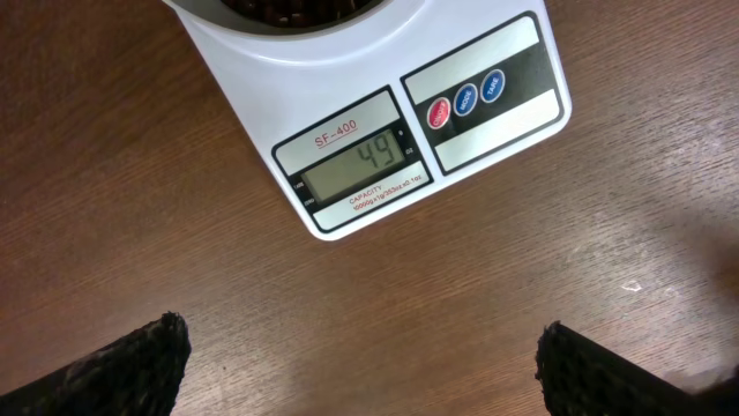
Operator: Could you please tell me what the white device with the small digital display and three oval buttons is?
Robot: A digital kitchen scale
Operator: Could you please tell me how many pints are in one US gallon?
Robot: Eight pints
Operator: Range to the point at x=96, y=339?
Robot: 0.249 m
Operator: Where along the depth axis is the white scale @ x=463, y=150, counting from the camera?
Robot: 0.195 m
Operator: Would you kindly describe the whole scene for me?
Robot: A white digital kitchen scale sits on a brown wooden-looking surface, with a round container of dark contents partly visible on top of it. Its display reads 49, and there are one red and two blue buttons beside it. Two dark gripper fingers reach in from the bottom corners.
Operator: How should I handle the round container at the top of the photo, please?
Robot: Lift it gently and keep it level
